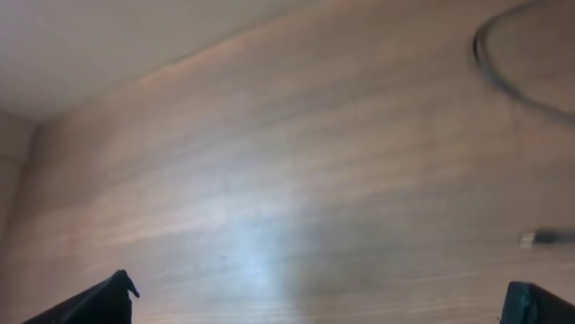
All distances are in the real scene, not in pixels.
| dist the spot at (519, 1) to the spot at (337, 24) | 28.1 cm |
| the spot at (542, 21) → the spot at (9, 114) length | 118.3 cm |
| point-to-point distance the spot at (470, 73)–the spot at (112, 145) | 73.5 cm |
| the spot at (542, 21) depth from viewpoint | 48.2 cm |
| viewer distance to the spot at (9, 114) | 105.1 cm |
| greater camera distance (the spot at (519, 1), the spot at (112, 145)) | the spot at (112, 145) |
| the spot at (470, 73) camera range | 51.1 cm |
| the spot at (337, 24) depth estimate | 66.5 cm |
